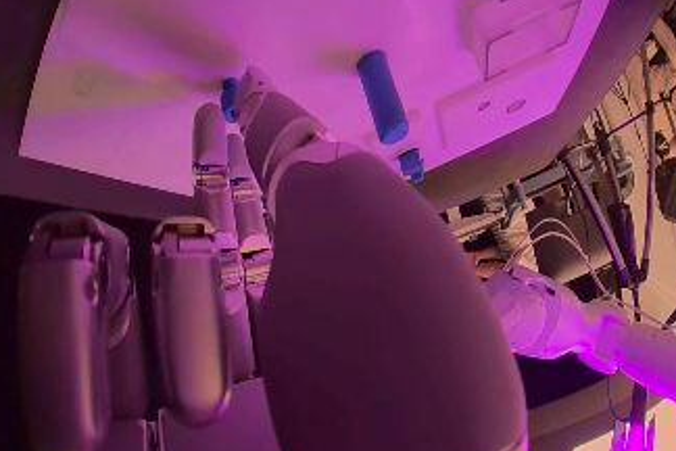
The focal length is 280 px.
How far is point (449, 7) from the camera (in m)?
0.127
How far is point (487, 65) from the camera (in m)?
0.142
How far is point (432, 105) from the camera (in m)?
0.212
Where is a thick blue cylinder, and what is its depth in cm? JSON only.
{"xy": [380, 88], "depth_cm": 13.3}
